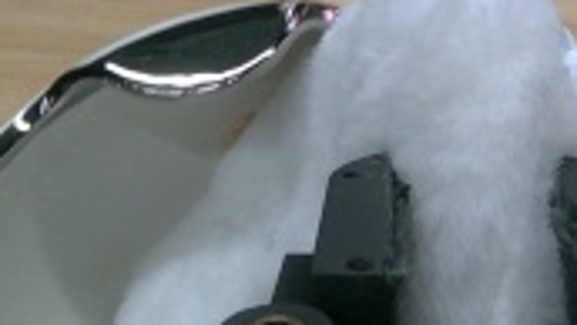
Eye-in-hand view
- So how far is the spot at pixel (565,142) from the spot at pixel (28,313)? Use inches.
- 5.4 in
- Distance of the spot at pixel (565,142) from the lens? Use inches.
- 3.8 in
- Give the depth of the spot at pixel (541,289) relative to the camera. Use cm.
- 8.4 cm
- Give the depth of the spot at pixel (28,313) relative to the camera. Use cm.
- 18.4 cm
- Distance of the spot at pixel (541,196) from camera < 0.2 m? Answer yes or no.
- Yes
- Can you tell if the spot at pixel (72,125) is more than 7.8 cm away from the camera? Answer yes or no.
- Yes
